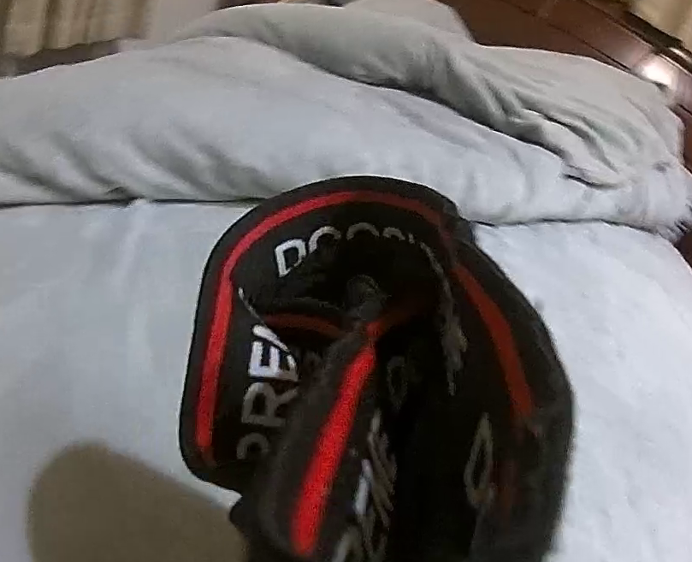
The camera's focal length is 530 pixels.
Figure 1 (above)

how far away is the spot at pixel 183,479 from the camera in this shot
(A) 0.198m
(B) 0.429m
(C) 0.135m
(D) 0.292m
(D)
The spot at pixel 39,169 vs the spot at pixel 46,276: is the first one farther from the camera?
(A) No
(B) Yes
(B)
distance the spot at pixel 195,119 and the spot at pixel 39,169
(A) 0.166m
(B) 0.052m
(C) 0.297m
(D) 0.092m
(A)
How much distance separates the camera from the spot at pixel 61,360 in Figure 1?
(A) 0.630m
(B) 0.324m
(B)
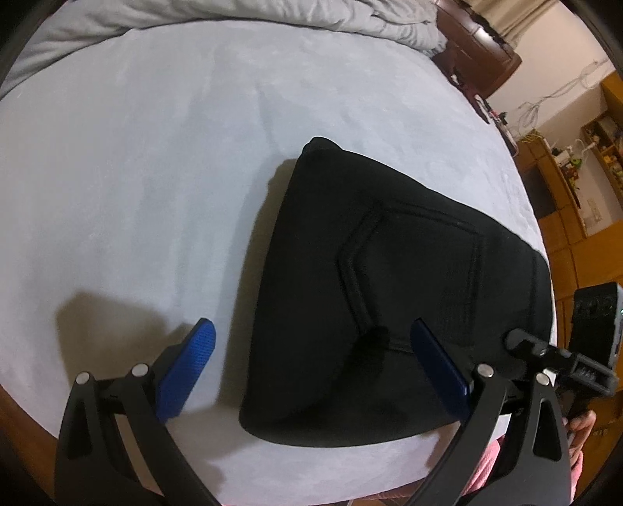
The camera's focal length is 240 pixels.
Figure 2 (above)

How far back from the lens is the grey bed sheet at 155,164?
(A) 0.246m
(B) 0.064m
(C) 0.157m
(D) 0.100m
(C)
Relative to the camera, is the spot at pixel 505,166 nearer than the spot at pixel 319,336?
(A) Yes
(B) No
(B)
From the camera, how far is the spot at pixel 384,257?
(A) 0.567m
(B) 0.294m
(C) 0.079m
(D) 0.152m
(D)
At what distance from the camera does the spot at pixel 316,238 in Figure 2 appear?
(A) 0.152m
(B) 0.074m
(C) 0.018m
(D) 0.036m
(A)
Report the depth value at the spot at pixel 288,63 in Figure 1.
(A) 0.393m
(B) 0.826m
(B)
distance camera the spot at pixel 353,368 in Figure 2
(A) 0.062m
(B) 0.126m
(B)
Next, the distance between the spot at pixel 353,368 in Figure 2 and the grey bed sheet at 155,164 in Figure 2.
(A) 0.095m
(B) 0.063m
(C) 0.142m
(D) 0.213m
(D)
